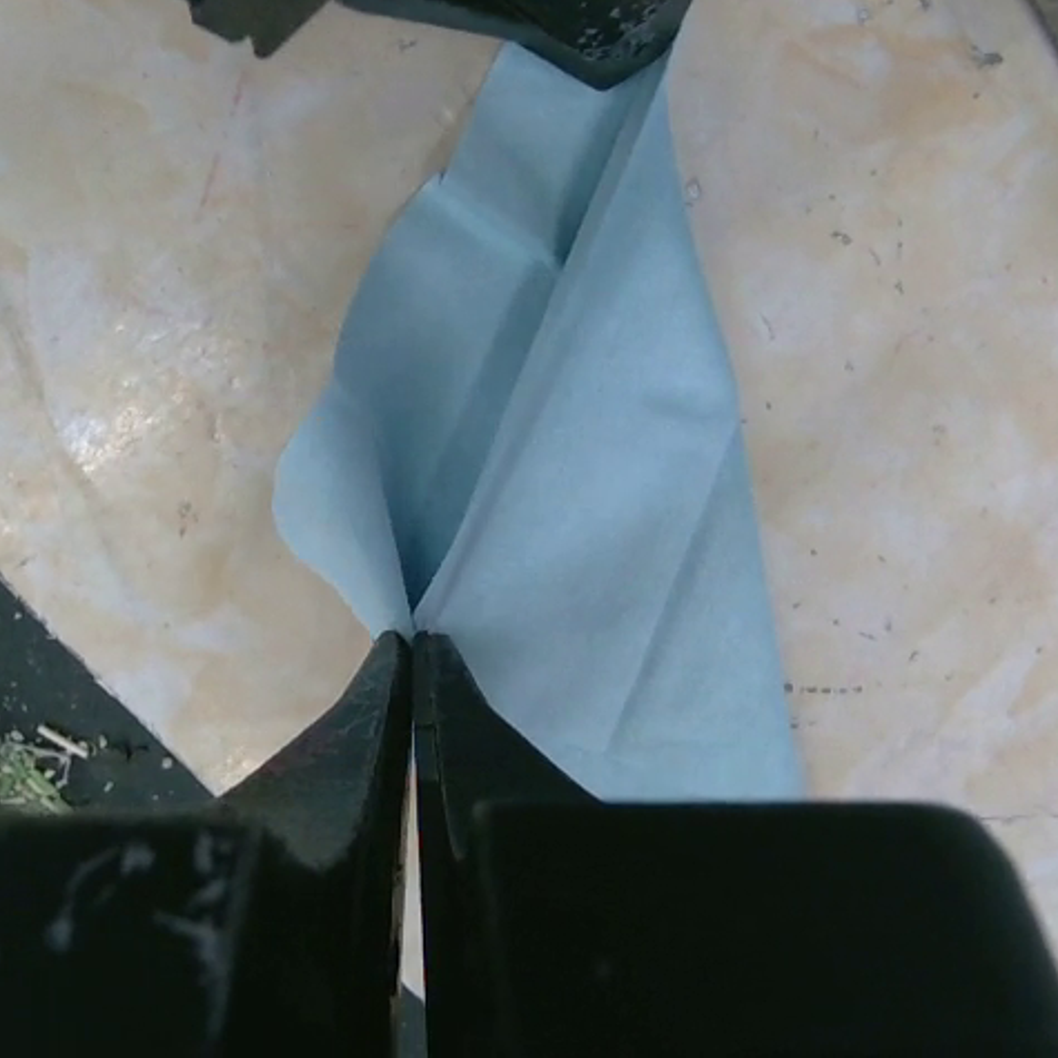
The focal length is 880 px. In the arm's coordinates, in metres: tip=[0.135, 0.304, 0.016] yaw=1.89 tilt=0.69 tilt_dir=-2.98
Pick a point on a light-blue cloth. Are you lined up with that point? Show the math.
Light-blue cloth: at (517, 468)
Where the gripper would land if lowered vertically: (413, 632)
Error right in the image ≈ 0.017 m
Error up in the image ≈ 0.030 m
Image right, in the arm's axes = (cos(yaw), sin(yaw)) = (cos(1.89), sin(1.89)) = (-0.314, 0.949)
Image up, in the arm's axes = (-sin(yaw), cos(yaw)) = (-0.949, -0.314)
Move = error right · image right + error up · image up = 0.017 · (-0.314, 0.949) + 0.030 · (-0.949, -0.314) = (-0.034, 0.007) m
Target = tip + move = (0.135, 0.304) + (-0.034, 0.007) = (0.101, 0.311) m
Length of the move = √((-0.034)² + 0.007²) = 0.035 m
Lined up (within 0.02 m)? 0.035 ≥ 0.02, so no
